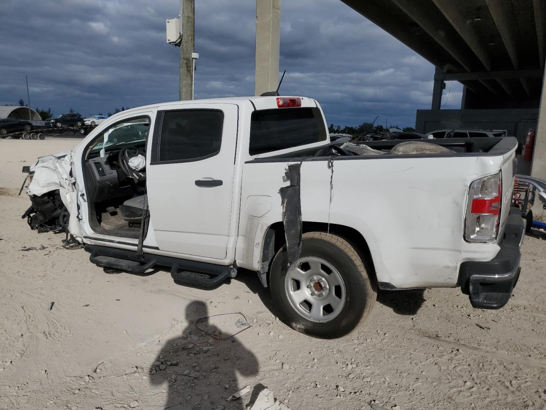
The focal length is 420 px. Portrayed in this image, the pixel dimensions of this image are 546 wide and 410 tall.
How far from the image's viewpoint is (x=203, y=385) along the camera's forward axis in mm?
2957

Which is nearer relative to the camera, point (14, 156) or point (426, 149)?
point (426, 149)

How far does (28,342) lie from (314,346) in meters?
2.39

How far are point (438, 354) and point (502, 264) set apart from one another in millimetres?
946

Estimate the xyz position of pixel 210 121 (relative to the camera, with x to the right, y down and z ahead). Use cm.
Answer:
(-59, -78, 395)

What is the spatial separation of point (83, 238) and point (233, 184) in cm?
230

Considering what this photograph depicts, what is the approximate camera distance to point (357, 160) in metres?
3.11

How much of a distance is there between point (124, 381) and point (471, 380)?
248 centimetres

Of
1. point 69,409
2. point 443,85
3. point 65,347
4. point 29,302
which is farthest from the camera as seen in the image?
point 443,85

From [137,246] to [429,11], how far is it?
19347 mm

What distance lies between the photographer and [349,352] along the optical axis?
11.1 ft

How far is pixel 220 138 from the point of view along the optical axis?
383cm

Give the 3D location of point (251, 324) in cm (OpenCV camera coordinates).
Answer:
(-20, 110, 382)

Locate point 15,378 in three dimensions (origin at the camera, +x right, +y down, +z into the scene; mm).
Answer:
(-1859, 1252, 3014)

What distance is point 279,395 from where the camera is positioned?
112 inches

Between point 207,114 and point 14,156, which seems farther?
point 14,156

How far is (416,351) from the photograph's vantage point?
3.37m

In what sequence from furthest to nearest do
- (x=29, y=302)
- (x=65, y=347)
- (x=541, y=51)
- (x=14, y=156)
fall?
(x=541, y=51), (x=14, y=156), (x=29, y=302), (x=65, y=347)

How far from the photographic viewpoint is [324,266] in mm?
3436

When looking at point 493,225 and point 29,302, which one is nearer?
point 493,225

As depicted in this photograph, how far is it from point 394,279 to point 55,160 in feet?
15.1

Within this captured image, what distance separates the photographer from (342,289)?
10.8ft

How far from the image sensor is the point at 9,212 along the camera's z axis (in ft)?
26.1
